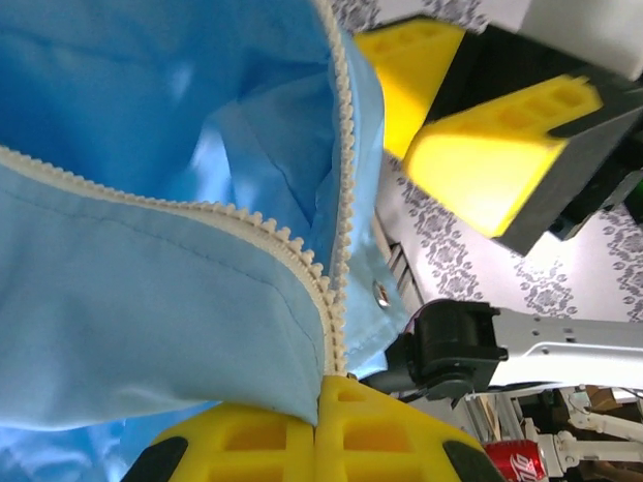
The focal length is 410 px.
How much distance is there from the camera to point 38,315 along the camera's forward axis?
0.07 meters

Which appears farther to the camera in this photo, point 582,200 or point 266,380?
point 582,200

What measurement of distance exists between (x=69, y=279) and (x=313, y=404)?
0.170ft

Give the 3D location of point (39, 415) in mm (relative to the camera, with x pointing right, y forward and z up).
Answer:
(-51, 71, -32)

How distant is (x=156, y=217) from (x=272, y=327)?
0.03 m

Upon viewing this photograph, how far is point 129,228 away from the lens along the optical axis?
0.08 metres

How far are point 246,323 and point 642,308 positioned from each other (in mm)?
753

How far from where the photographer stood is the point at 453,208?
4.85 inches

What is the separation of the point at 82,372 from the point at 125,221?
29 mm

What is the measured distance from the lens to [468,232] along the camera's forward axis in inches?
27.09

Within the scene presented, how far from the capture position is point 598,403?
109.2 centimetres

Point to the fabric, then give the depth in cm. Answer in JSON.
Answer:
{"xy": [143, 296], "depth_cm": 7.5}

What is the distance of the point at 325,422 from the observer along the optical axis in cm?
6.9

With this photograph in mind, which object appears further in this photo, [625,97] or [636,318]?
[636,318]

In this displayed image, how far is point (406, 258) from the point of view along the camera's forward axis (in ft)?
2.43

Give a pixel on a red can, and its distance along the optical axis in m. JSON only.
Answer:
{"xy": [520, 464], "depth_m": 0.678}

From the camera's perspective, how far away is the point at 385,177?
703 mm

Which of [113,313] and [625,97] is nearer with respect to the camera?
[113,313]

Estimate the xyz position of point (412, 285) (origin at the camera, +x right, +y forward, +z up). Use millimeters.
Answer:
(166, 741, -82)
